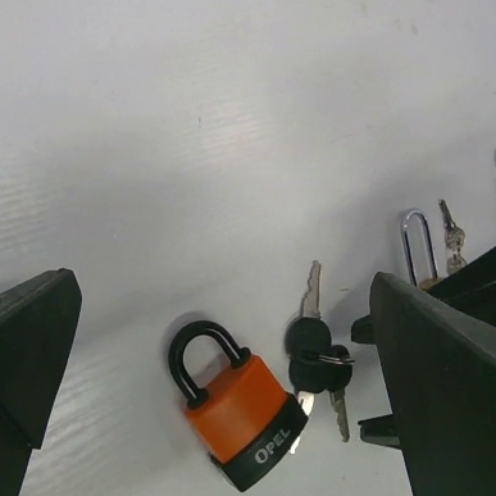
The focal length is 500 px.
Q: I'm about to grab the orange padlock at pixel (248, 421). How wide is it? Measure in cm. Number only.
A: 4.3
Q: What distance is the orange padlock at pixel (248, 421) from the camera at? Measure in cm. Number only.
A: 22.1
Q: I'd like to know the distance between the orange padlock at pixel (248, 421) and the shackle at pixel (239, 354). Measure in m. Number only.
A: 0.030
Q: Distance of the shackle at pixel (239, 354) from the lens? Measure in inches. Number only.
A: 9.3
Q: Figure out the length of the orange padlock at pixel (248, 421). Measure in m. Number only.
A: 0.072
